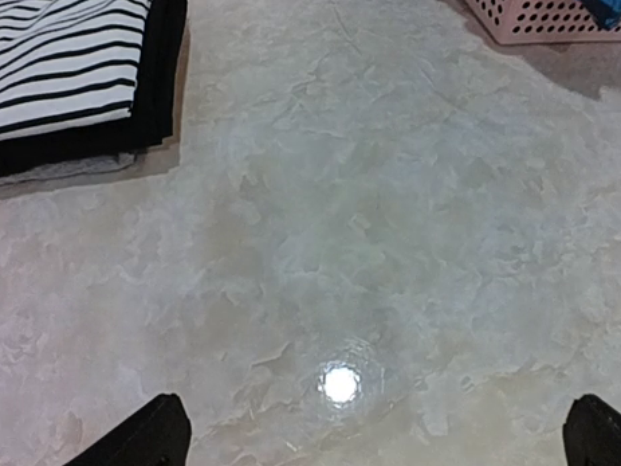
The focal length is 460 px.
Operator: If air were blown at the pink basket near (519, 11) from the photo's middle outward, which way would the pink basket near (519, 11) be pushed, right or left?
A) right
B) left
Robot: A) right
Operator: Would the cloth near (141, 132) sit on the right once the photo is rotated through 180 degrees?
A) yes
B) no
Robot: A) yes
